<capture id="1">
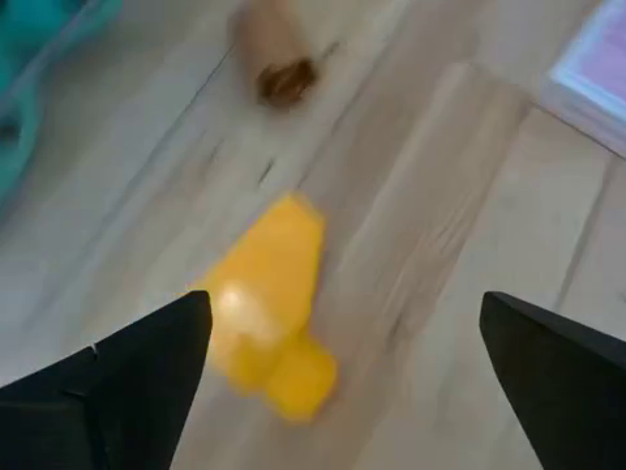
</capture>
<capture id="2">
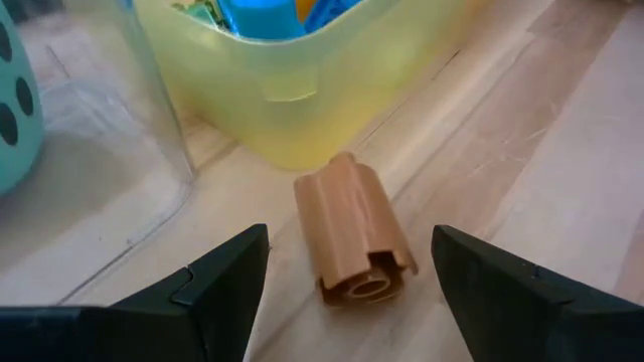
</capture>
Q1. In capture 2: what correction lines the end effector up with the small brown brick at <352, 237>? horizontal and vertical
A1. Move the gripper 0.2 cm to the left and 0.8 cm up.

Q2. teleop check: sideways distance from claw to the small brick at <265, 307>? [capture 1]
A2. Close to 2.6 cm to the left.

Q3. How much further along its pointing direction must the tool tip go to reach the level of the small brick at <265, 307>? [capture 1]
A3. 3.0 cm from the fingertips.

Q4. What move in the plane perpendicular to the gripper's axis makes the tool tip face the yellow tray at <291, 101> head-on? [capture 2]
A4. The move is 2.2 cm to the left and 4.3 cm up.

